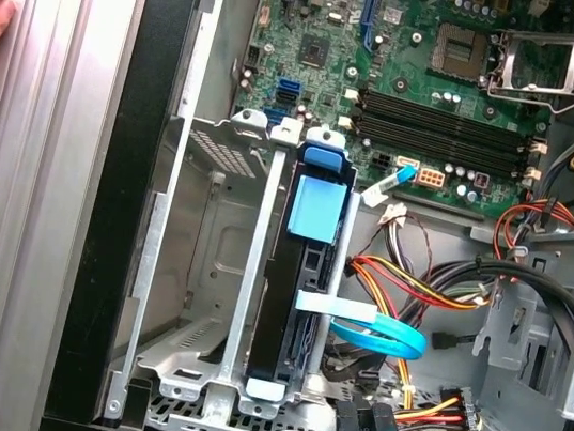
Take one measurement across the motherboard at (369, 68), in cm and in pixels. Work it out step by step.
True size ≈ 24.0 cm
Edge pixels: (251, 39), (550, 114)
Size in the image = √((550 − 251)² + (114 − 39)²) = 308 px
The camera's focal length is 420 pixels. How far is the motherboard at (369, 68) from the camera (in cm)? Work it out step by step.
Depth = focal length × true size ÷ size in the image = 420 × 24.0 ÷ 308 = 32.7 cm
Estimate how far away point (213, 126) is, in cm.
18.4
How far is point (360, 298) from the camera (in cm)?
34.0
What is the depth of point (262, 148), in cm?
21.8
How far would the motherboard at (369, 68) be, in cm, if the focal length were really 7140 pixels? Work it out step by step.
Depth = focal length × true size ÷ size in the image = 7140 × 24.0 ÷ 308 = 556.4 cm
